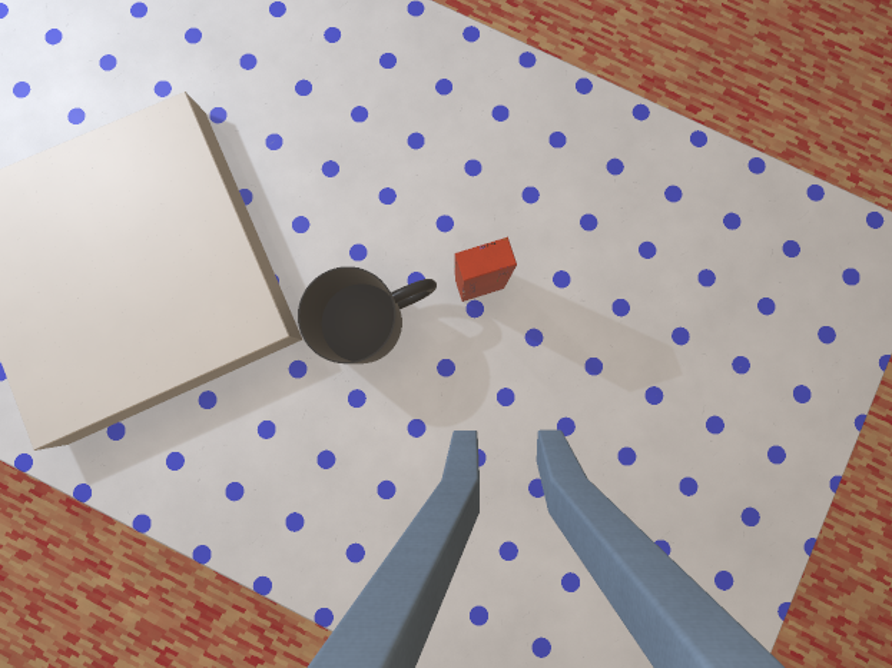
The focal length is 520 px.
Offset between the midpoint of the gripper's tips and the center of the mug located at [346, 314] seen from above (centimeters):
12
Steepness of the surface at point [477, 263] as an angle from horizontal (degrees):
0
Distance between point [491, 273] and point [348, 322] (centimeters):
16
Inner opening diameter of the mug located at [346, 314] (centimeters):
7
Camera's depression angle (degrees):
85
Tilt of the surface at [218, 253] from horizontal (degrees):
0
